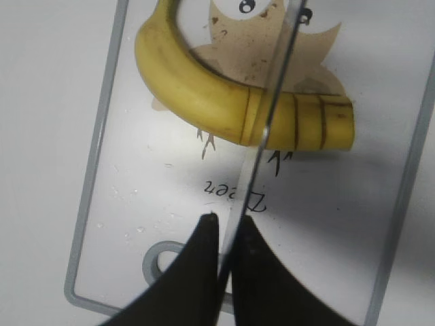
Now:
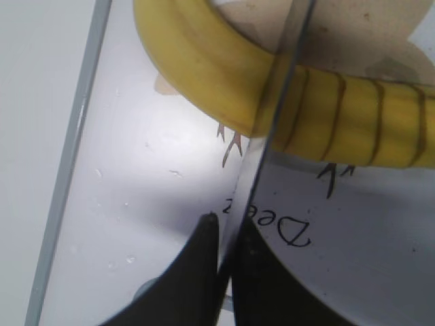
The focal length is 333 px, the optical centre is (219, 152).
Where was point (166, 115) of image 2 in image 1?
[161, 124]
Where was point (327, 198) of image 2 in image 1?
[275, 176]
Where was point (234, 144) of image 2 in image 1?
[209, 142]
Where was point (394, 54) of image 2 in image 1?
[312, 75]
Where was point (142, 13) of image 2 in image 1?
[141, 59]
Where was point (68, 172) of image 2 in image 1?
[94, 169]
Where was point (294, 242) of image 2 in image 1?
[255, 209]
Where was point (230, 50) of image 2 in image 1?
[199, 80]
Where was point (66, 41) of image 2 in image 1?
[88, 77]
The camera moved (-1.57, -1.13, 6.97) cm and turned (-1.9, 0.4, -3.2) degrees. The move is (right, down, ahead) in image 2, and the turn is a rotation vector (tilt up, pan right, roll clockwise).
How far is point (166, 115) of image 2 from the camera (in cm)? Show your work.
Same point in image 1: (161, 124)
Lens distortion: small
Corrected for the turn = (161, 124) rotated by (1.9, -0.4, 3.2) degrees = (160, 110)
Shift in x = 160 - 166 = -6 px, too small to triangulate
Depth ≈ 16.5 cm
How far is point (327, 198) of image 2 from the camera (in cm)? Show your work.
Same point in image 1: (275, 176)
Lens distortion: small
Corrected for the turn = (275, 176) rotated by (1.9, -0.4, 3.2) degrees = (271, 168)
Shift in x = 271 - 327 = -56 px
Pixels from centre = 271 - 219 = 52 px
Depth = (focal length × move right - pixels from centre × move ahead) / shift = (333 × (-1.57) - 52 × 6.97) / (-56) = (-522.81 - 362.44) / (-56) = -885.25 / (-56) = 15.8 cm
